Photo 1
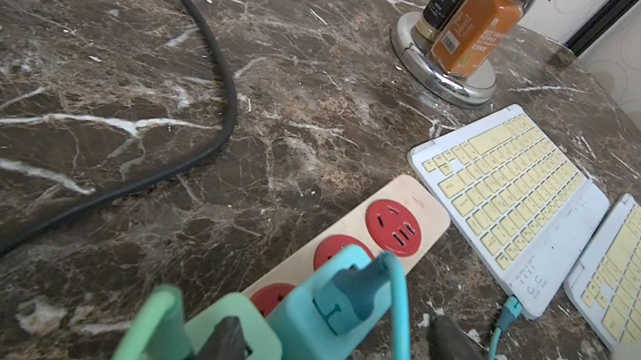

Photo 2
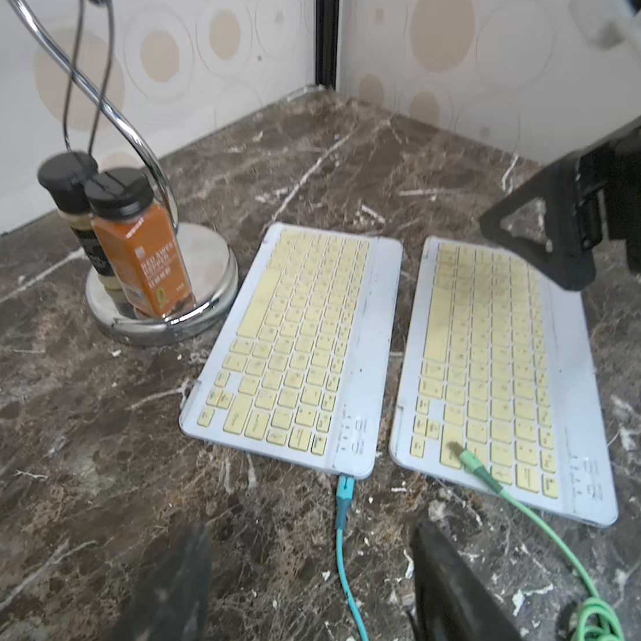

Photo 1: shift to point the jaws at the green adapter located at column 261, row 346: 2.1 centimetres to the left, 1.5 centimetres down
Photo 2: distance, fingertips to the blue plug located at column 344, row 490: 17.5 centimetres
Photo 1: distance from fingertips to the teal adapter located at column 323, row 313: 2.8 centimetres
